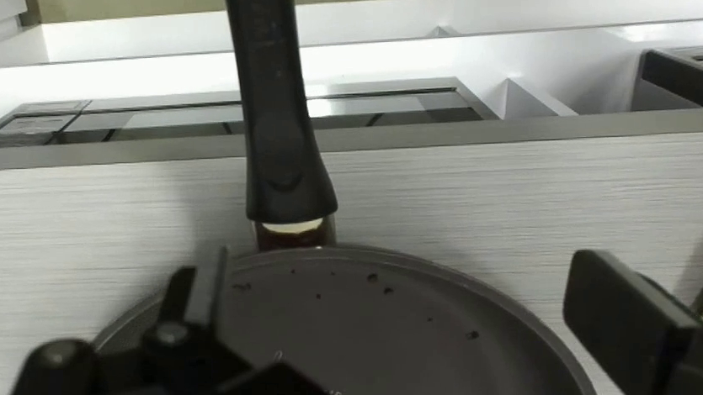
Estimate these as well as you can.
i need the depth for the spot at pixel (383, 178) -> About 33.6 centimetres from the camera.
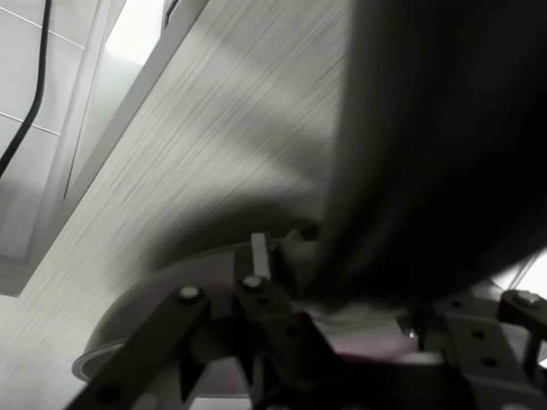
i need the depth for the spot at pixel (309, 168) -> About 26.0 centimetres from the camera.
